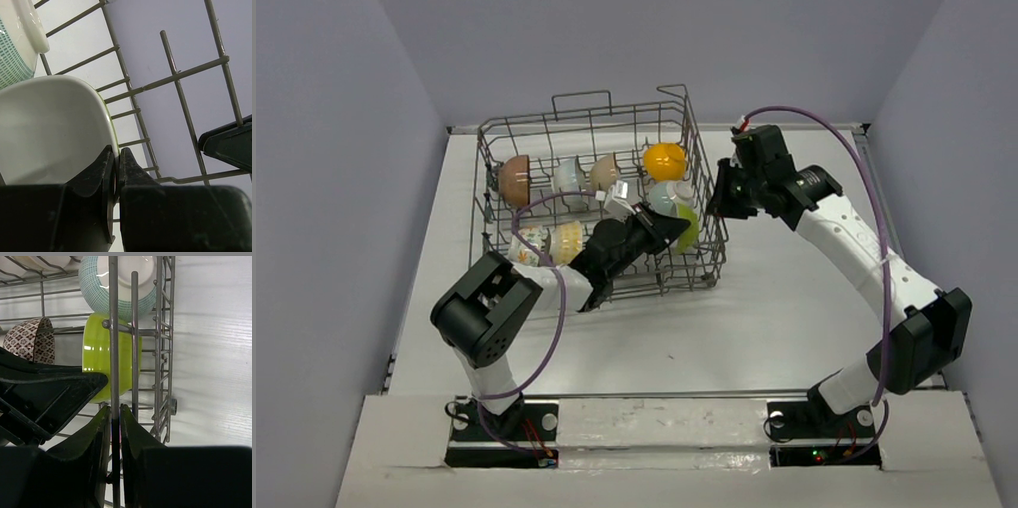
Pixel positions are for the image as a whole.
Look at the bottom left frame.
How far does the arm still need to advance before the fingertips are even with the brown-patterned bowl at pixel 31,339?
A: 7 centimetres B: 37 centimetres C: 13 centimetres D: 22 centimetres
C
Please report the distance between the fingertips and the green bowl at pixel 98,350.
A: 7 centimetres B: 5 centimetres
A
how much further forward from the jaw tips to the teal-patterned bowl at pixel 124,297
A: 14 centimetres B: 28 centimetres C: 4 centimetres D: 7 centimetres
A
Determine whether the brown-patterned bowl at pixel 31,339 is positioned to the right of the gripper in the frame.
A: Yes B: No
B
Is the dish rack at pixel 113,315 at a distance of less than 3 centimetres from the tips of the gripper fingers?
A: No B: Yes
A
